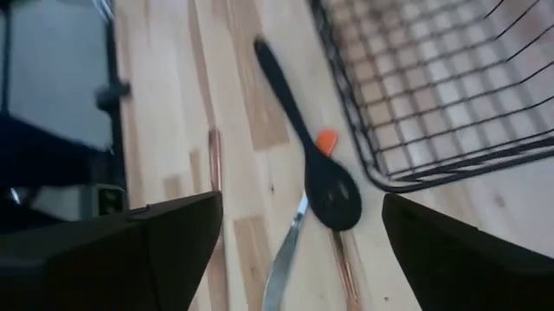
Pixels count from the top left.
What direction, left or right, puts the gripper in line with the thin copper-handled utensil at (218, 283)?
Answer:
left
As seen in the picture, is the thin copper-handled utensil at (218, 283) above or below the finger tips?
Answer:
below
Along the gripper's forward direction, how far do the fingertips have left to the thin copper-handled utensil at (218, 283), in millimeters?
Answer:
157
